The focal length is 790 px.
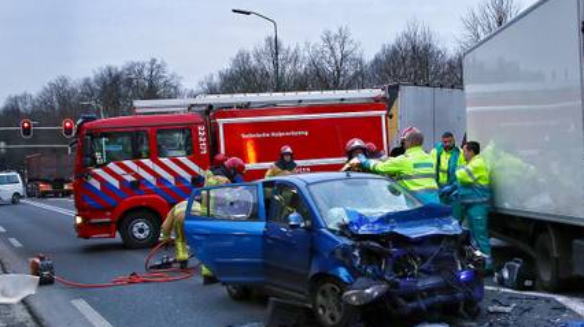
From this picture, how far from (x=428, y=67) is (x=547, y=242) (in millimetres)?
43187

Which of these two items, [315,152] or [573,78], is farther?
[315,152]

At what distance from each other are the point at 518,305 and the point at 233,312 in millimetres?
3209

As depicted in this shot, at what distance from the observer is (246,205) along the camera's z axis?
362 inches

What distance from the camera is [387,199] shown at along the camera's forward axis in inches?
327

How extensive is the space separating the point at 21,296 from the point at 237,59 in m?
55.3

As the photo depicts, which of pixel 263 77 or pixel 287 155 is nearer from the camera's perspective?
pixel 287 155

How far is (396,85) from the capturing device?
684 inches

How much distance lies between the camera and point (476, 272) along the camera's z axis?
742 centimetres

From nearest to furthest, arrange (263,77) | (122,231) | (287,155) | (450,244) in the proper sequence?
(450,244) < (287,155) < (122,231) < (263,77)

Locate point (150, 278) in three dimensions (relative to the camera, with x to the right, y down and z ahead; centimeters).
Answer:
(-211, 172, 1200)

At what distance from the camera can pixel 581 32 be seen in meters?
7.56

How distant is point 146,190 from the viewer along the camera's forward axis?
1640cm

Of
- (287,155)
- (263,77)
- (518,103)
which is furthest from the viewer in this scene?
(263,77)

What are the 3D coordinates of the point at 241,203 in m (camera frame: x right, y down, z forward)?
(-0.57, 0.46, 9.28)

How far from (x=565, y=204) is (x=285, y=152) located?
20.3 ft

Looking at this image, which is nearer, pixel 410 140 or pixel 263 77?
pixel 410 140

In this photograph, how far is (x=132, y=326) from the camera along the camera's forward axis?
869cm

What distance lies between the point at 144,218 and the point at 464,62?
25.9 ft

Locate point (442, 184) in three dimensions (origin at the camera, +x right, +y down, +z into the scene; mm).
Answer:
(2026, 275, 10588)

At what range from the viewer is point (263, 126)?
16572 mm

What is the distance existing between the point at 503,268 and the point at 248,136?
799 centimetres

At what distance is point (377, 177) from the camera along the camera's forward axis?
28.9ft
